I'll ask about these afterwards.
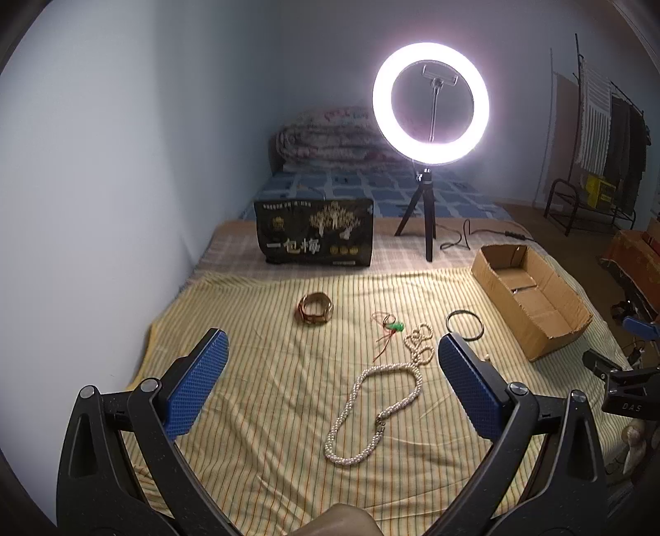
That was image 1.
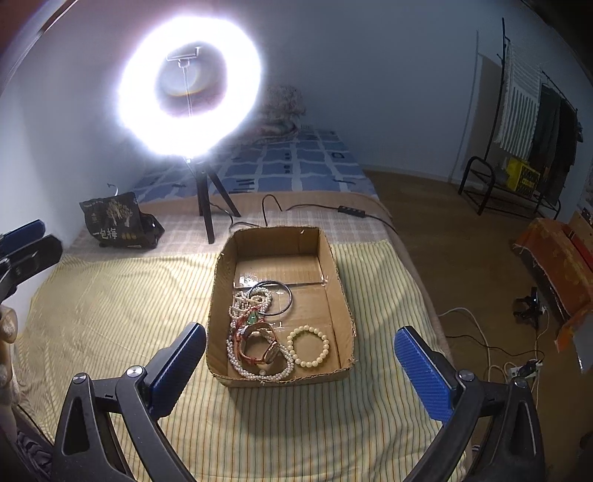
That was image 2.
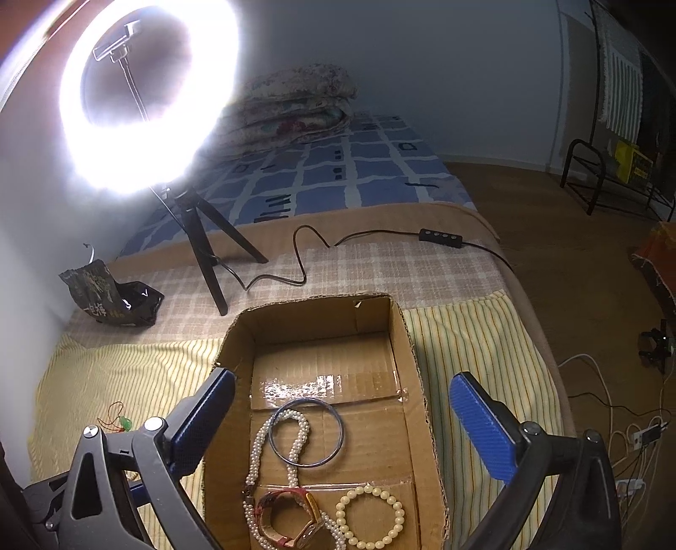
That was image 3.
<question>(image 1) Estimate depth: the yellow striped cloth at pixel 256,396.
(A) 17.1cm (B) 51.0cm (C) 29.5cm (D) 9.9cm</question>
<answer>C</answer>
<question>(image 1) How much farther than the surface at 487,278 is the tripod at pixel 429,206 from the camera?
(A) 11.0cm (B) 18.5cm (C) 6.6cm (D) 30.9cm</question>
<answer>A</answer>
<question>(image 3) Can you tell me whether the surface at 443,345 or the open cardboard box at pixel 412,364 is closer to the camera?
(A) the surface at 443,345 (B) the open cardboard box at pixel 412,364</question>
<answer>B</answer>
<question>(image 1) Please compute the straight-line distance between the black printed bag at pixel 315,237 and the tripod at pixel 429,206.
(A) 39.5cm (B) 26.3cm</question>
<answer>B</answer>
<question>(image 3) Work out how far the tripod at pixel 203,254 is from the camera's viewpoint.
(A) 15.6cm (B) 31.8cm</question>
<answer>B</answer>
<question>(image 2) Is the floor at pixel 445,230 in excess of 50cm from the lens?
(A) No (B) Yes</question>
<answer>B</answer>
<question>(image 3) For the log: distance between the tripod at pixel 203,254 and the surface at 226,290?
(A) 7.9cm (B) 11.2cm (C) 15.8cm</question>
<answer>A</answer>
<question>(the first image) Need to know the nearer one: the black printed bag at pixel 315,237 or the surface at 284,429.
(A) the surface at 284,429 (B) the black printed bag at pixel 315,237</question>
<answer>A</answer>
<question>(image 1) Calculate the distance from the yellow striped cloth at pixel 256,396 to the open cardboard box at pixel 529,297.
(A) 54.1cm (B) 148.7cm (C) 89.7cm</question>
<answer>A</answer>
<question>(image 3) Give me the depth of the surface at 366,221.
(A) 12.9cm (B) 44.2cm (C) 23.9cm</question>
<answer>B</answer>
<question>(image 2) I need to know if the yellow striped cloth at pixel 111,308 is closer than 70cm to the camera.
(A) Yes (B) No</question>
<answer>A</answer>
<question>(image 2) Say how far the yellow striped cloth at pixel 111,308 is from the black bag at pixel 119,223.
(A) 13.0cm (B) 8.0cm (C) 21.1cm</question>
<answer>C</answer>
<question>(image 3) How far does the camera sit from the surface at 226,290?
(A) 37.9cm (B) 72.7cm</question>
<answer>A</answer>
